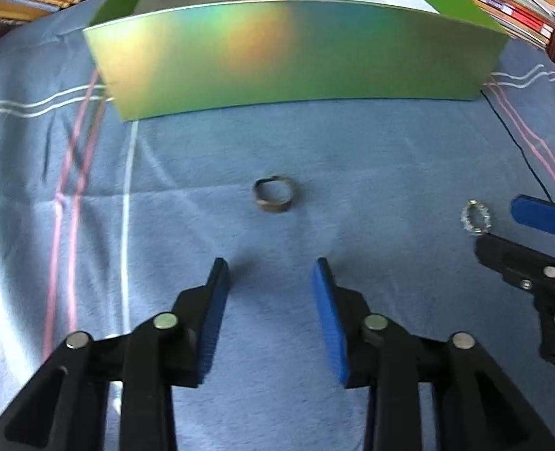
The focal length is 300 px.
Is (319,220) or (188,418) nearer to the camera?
(188,418)

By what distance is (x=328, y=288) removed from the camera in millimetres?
103

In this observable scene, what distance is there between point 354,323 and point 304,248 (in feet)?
0.198

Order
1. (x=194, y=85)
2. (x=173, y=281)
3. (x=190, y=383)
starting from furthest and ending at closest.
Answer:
(x=194, y=85)
(x=173, y=281)
(x=190, y=383)

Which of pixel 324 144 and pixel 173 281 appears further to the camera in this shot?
pixel 324 144

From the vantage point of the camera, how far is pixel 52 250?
0.128 m

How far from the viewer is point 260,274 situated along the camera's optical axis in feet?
0.441

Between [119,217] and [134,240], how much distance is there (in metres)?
0.017

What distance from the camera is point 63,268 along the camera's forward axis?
0.412 ft

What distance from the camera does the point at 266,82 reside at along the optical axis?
16.0 centimetres

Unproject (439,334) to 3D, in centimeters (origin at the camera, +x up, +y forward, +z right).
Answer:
(-5.6, 12.5, 7.9)

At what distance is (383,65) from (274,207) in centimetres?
11.3

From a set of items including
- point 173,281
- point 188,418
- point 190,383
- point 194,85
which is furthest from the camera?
point 194,85

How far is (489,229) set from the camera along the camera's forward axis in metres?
0.150

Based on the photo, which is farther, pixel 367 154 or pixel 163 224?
pixel 367 154

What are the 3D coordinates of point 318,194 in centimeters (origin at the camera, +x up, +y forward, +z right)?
(1.6, 15.4, 2.1)

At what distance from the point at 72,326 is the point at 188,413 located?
0.069m

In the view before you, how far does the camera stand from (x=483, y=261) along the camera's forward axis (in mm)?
130

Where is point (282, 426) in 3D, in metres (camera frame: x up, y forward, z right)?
(-0.087, 0.106, 0.003)

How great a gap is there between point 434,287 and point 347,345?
3.31 inches

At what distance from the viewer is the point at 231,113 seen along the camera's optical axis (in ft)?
0.570

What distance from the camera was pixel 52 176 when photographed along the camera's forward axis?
0.147 metres

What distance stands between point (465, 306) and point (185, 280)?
0.462ft
